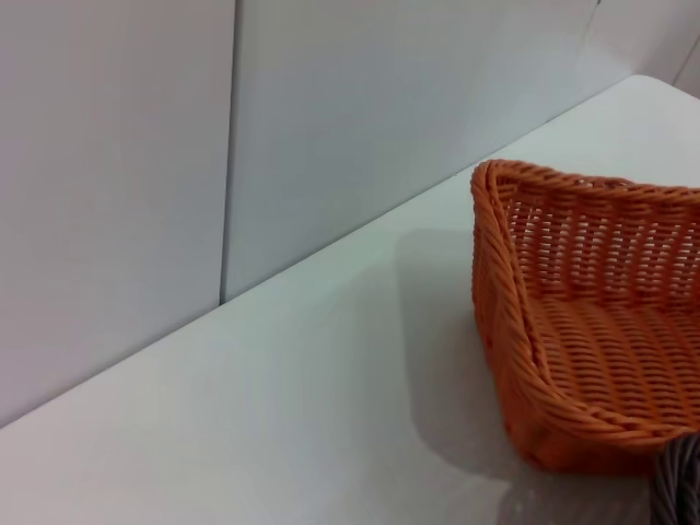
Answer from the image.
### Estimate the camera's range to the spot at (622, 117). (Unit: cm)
74.0 cm.

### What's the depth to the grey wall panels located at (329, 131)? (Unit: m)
0.407 m from the camera.

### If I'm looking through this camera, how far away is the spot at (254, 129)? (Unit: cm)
About 35.4 cm from the camera.

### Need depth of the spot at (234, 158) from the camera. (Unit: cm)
Estimated at 35.6 cm.

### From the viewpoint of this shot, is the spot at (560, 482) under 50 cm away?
yep

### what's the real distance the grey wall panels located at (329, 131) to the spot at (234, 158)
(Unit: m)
roughly 0.075 m

